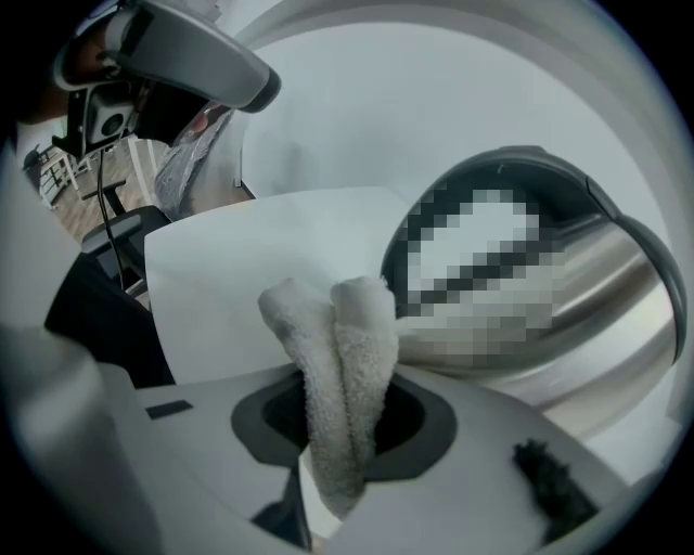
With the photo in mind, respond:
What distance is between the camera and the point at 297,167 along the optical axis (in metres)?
0.795

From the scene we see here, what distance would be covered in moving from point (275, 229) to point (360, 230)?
0.148 meters

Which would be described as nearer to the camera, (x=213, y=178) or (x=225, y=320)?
(x=225, y=320)

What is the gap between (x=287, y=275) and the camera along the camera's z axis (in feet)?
0.626

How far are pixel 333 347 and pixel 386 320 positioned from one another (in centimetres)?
2.9

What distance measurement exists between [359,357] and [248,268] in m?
0.168

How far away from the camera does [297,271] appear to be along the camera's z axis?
0.653ft

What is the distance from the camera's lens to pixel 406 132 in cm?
37.9

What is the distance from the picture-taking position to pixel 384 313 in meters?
0.077

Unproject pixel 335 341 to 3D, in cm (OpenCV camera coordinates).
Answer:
(-0.6, 3.2, 7.7)

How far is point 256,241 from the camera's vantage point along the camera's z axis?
20.0 cm

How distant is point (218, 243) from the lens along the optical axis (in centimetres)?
17.6

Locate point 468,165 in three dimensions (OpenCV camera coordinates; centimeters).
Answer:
(8.1, -7.4, 8.2)

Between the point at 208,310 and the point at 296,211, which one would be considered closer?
the point at 208,310

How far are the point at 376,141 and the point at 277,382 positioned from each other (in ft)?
2.129

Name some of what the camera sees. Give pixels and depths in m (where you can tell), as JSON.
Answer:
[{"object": "kettle", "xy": [563, 315]}, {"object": "white terry cloth", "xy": [345, 357], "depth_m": 0.072}]

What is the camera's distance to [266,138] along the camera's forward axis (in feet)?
2.962

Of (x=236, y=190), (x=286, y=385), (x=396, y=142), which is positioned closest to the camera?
(x=286, y=385)
